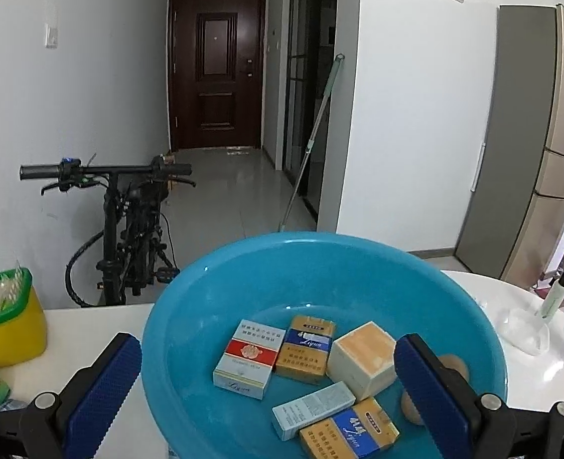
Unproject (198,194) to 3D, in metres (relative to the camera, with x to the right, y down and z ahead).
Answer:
(-0.755, -0.318, 2.687)

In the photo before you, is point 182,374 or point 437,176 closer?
point 182,374

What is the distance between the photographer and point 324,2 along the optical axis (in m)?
1.850

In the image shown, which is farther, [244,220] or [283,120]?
[283,120]

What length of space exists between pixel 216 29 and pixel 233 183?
2.097m

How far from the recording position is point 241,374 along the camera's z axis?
28.6 centimetres

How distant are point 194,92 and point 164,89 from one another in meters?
0.396

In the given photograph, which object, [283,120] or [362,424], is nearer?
[362,424]

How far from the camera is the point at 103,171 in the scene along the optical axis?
643mm

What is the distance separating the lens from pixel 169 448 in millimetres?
219

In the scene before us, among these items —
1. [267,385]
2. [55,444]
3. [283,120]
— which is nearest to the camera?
[55,444]

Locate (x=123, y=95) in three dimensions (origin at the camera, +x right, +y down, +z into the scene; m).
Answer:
(-1.060, -0.931, 1.737)

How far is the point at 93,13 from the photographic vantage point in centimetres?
101.5

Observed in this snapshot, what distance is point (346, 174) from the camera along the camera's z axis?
1522 millimetres

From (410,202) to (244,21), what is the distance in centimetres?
312.3

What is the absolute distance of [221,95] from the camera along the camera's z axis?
3.626m

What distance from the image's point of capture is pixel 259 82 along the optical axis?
11.935ft

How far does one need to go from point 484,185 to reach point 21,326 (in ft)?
6.939

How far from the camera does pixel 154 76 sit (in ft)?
8.793

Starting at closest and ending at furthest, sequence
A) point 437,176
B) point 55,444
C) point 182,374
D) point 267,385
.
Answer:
point 55,444, point 182,374, point 267,385, point 437,176

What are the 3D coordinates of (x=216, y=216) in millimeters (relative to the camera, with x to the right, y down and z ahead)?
(-500, -100, 2327)

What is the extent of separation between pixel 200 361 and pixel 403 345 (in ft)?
0.800

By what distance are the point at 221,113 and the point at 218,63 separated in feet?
2.215
